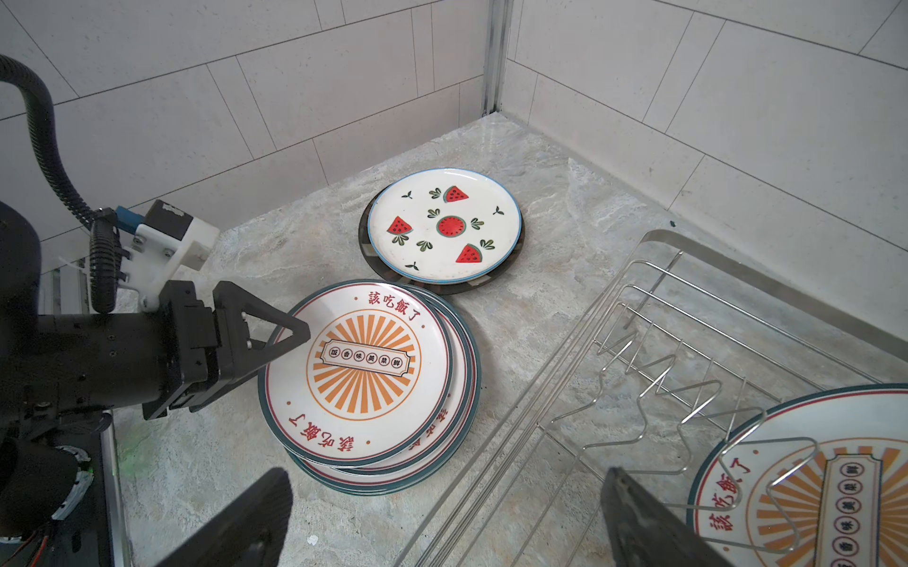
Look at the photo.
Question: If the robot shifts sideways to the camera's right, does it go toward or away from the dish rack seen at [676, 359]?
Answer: toward

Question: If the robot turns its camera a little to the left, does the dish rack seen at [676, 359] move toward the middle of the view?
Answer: no

